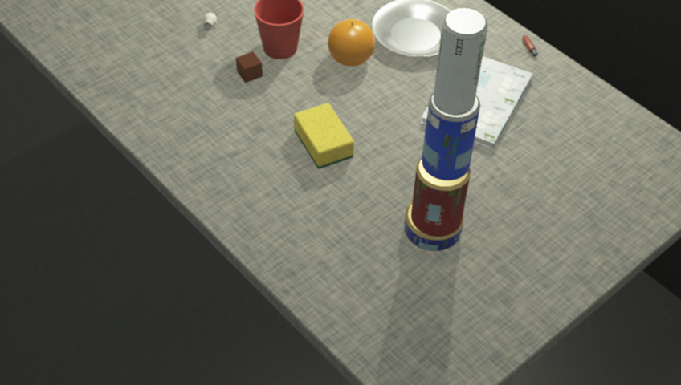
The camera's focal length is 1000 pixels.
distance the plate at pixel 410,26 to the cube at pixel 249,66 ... 0.31 metres
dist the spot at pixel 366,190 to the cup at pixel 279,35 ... 0.32 metres
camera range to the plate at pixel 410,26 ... 1.77 metres
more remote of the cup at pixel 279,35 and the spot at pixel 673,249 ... the spot at pixel 673,249
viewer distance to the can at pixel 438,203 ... 1.37 metres
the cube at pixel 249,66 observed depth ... 1.65 metres
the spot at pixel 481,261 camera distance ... 1.44 metres
